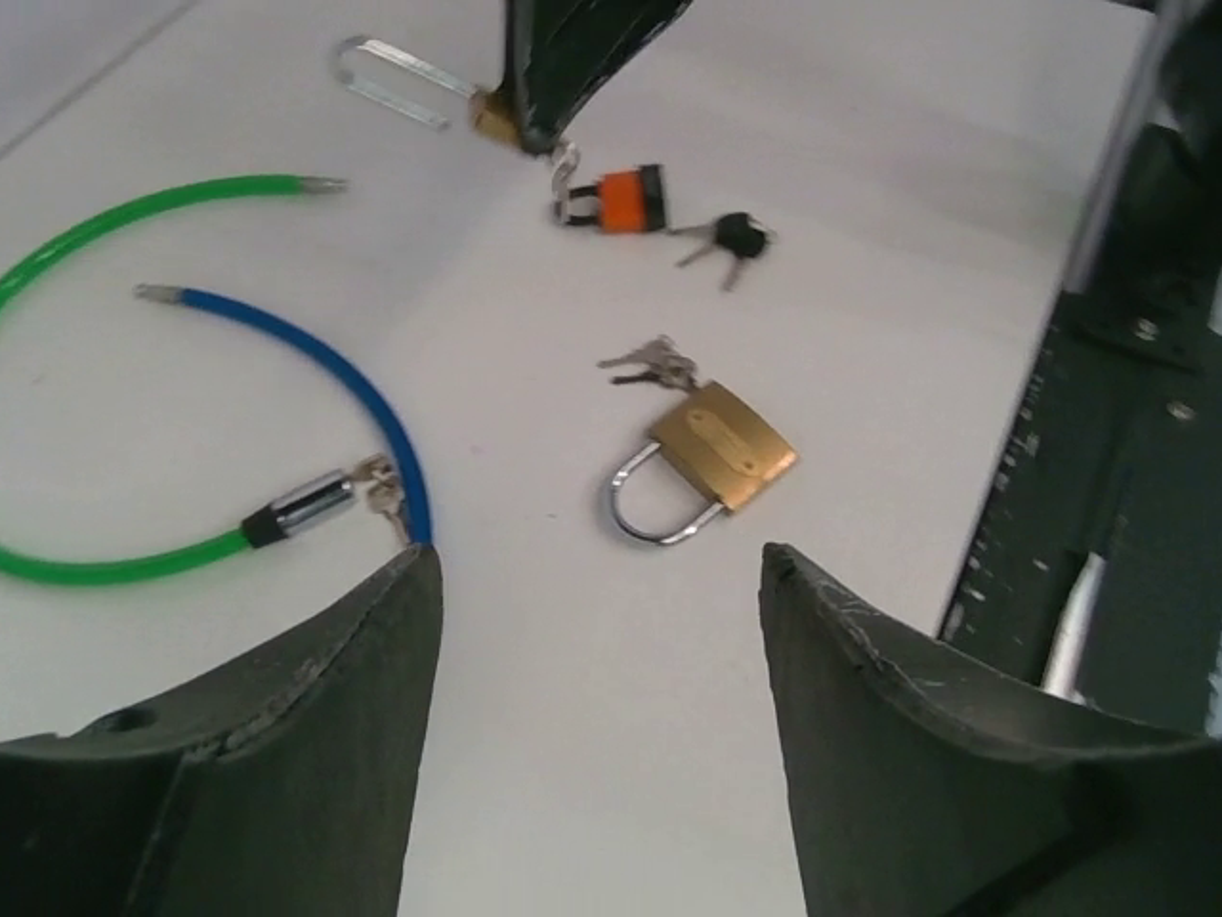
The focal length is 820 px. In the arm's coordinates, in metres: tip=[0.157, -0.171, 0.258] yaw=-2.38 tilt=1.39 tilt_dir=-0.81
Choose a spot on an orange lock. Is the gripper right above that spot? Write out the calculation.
Orange lock: at (631, 195)
Going straight down, the gripper lands at: (625, 776)
Gap right in the picture ≈ 0.009 m
Gap up in the picture ≈ 0.348 m
Picture right, in the arm's axes = (cos(yaw), sin(yaw)) = (cos(-2.38), sin(-2.38)) = (-0.724, -0.690)
Picture up, in the arm's axes = (-sin(yaw), cos(yaw)) = (0.690, -0.724)
Move = gap right × picture right + gap up × picture up = 0.009 × (-0.724, -0.690) + 0.348 × (0.690, -0.724) = (0.234, -0.258) m
Target = tip + move = (0.157, -0.171) + (0.234, -0.258) = (0.391, -0.429) m
Length of the move = √(0.234² + (-0.258)²) = 0.348 m
Lined up (within 0.02 m)? 0.348 ≥ 0.02, so no
